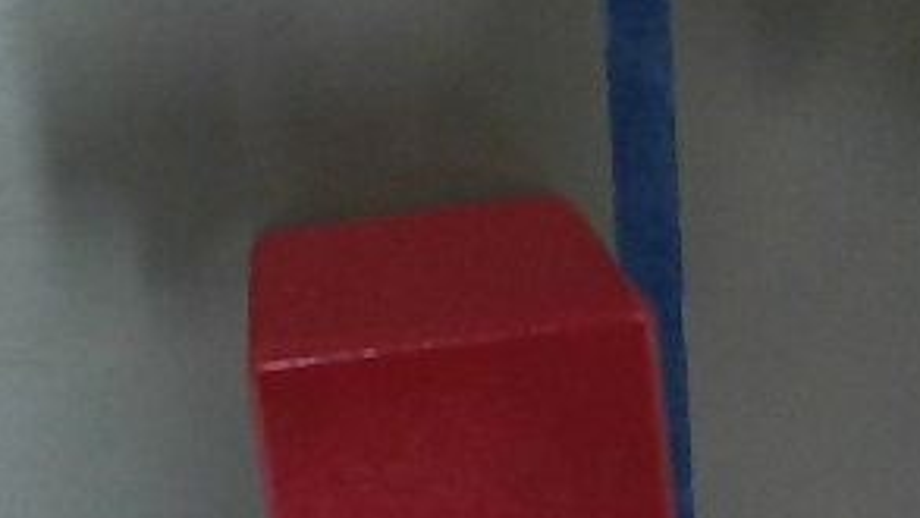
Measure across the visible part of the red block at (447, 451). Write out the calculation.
Actual span ≈ 4.4 cm
Opposite edges: (267, 473), (660, 426)
Apparent span = √((660 - 267)² + (473 - 426)²) = 396 px
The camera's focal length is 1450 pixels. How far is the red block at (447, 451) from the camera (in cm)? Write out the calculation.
Distance from the camera = focal length × actual span / apparent span = 1450 × 4.4 / 396 = 16.1 cm
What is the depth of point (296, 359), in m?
0.16
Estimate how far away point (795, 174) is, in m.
0.21
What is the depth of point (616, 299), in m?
0.16
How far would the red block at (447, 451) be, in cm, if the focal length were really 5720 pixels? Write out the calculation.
Distance from the camera = focal length × actual span / apparent span = 5720 × 4.4 / 396 = 63.6 cm
